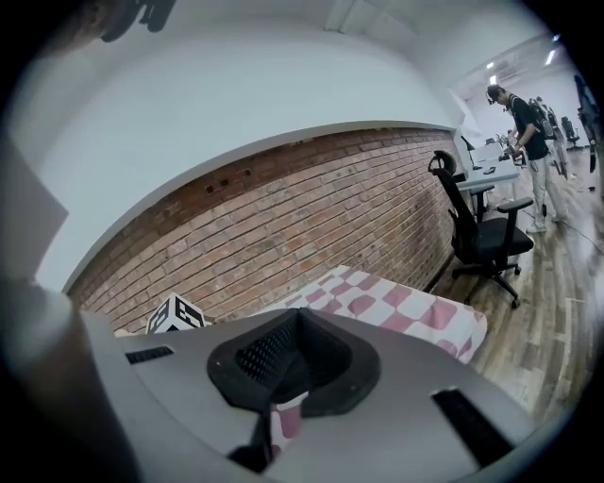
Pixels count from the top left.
The spot at pixel [323, 141] sits 71.5 cm from the camera.
The spot at pixel [327, 174] sits 72.2 cm from the camera.
The spot at pixel [400, 304] sits 31.9 cm from the camera.
The spot at pixel [405, 171] sits 90.2 cm from the camera.
